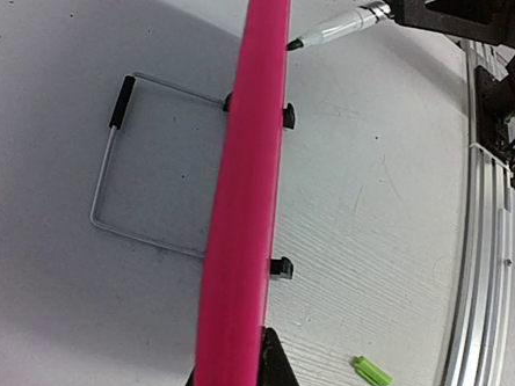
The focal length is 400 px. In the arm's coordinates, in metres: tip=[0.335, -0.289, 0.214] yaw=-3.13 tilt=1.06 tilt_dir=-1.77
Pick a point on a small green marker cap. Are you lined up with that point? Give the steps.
Small green marker cap: at (364, 368)
Going straight down, the gripper lands at: (149, 354)
Error right in the image ~ 0.192 m
Error up in the image ~ -0.014 m
Image right, in the arm's axes = (cos(yaw), sin(yaw)) = (cos(-3.13), sin(-3.13)) = (-1.000, -0.012)
Image up, in the arm's axes = (-sin(yaw), cos(yaw)) = (0.012, -1.000)
Move = error right * image right + error up * image up = 0.192 * (-1.000, -0.012) + (-0.014) * (0.012, -1.000) = (-0.192, 0.012) m
Target = tip + move = (0.335, -0.289) + (-0.192, 0.012) = (0.143, -0.277) m
Length of the move = sqrt((-0.192)**2 + 0.012**2) = 0.192 m
Lined up (within 0.02 m)? 0.192 >= 0.02, so no
